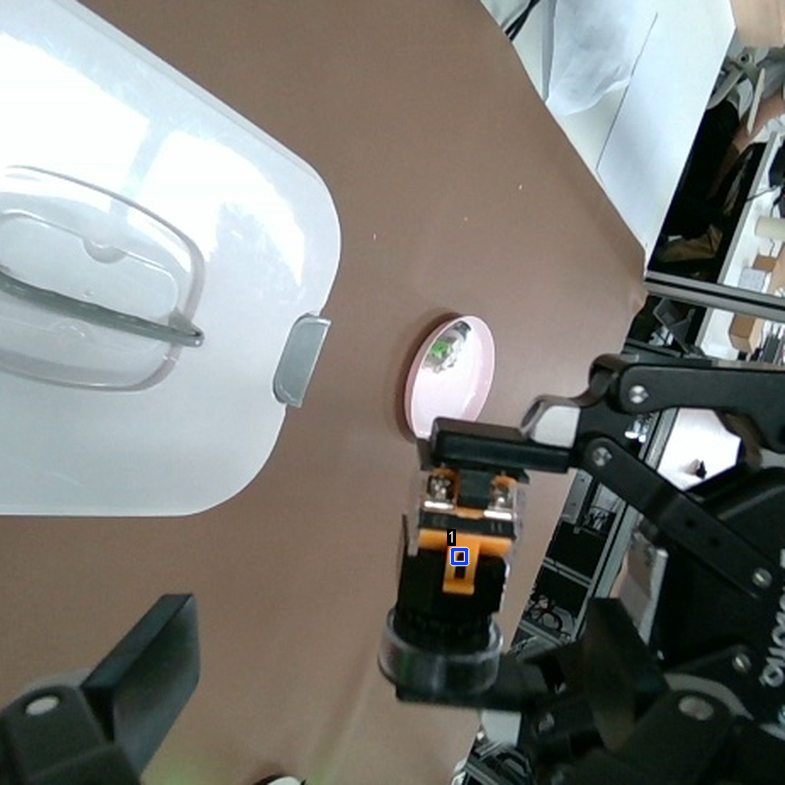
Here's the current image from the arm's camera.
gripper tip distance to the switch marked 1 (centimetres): 3
